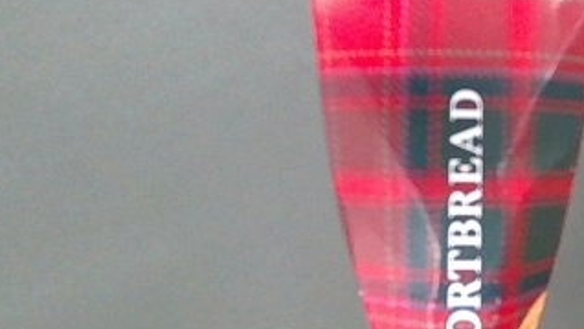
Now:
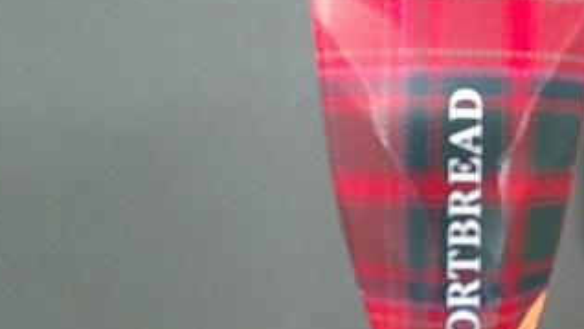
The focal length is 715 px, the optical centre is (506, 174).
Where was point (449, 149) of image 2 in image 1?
moved
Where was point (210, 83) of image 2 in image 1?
out of view
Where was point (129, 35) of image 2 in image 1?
out of view
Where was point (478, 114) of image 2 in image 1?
moved
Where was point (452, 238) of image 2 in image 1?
moved
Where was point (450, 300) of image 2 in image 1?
moved
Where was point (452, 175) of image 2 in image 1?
moved
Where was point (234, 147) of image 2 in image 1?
out of view
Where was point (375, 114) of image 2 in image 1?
moved
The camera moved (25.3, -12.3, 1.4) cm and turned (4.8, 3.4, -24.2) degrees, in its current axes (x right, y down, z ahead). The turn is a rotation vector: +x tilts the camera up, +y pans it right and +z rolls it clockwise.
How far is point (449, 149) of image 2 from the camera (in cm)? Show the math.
Same point in image 1: it moved, so can't triangulate
Depth by eye ~ 9.4 cm
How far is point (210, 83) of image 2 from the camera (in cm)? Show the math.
Same point in image 1: out of view, so can't triangulate
Depth by eye ~ 50.4 cm
